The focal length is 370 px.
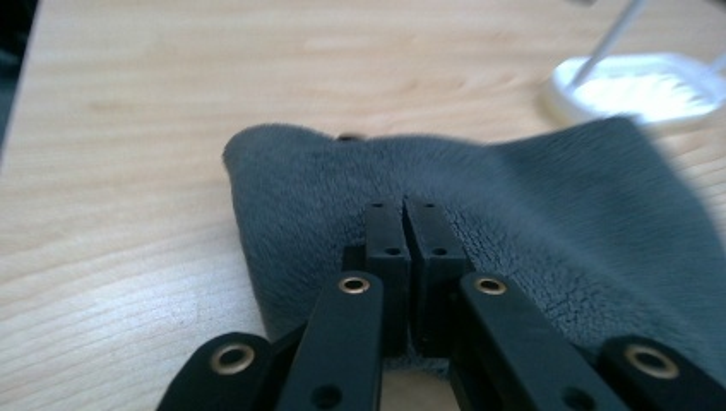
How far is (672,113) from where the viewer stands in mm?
277

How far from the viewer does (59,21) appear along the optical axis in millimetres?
245

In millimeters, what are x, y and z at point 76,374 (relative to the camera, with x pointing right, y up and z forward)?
(-104, -61, 133)

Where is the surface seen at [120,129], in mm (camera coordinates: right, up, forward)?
(-132, 42, 201)

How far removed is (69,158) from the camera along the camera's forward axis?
185 millimetres

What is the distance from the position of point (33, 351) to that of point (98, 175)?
8.4 cm

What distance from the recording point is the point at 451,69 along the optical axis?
28.7cm

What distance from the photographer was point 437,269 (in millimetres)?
78

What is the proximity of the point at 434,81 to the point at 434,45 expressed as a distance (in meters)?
0.05

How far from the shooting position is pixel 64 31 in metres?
0.24

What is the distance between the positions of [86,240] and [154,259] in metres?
0.03

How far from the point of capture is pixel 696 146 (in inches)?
11.07

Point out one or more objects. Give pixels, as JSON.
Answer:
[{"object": "grey cloth", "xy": [529, 213]}]

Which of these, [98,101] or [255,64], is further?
[255,64]

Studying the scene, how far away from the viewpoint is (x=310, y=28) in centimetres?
28.9

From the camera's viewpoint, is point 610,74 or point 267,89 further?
point 610,74

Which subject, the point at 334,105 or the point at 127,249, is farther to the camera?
the point at 334,105

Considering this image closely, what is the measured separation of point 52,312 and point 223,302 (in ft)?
0.21
